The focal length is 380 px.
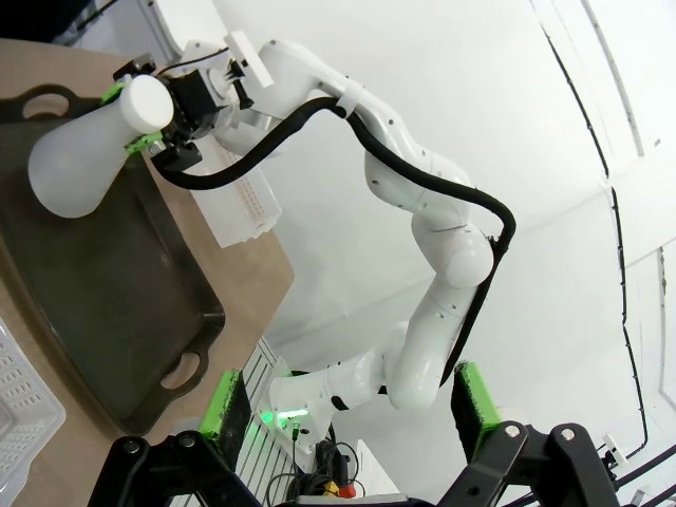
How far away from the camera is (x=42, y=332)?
28.5 cm

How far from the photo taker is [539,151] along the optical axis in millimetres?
1415

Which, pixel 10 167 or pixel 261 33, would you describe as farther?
pixel 261 33

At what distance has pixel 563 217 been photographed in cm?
150.7

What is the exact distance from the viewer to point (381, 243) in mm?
1601

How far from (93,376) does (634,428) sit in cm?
295.3

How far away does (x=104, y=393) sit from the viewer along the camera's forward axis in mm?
327

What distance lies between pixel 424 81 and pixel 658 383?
7.622 feet

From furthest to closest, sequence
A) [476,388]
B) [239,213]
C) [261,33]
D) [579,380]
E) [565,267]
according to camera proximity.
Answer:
[579,380] > [565,267] > [261,33] > [239,213] > [476,388]

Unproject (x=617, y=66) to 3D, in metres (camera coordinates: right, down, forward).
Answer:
(1.271, -0.873, 1.248)

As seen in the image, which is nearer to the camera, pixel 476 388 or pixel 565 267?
pixel 476 388

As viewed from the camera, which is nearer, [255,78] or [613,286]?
[255,78]

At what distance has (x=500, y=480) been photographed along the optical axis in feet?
0.238

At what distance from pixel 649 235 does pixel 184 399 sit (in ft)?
6.850

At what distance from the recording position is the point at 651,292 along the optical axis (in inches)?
62.06

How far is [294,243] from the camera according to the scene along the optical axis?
1.624 meters

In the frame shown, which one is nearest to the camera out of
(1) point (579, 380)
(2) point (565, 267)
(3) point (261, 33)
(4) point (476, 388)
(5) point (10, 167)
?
(4) point (476, 388)

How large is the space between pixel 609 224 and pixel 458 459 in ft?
4.897

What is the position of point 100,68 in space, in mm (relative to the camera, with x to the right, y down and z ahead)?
(-399, -322, 507)

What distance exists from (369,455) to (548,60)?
1691 millimetres

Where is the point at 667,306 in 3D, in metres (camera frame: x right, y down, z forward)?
(1.888, 0.276, 1.601)

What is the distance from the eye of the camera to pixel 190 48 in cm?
41.4

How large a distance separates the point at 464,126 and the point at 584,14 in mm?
834
